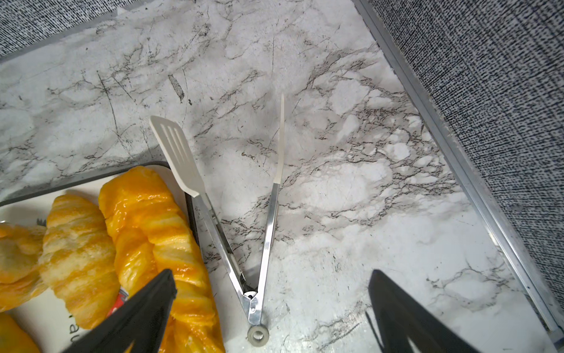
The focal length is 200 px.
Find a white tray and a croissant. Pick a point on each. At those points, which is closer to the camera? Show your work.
White tray: at (42, 316), depth: about 23.3 cm
Croissant: at (149, 232), depth: about 20.4 cm
Depths: 20.4 < 23.3
Closer to the camera: croissant
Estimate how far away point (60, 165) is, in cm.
26.8
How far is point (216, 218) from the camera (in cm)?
23.2
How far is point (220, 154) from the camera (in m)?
0.264
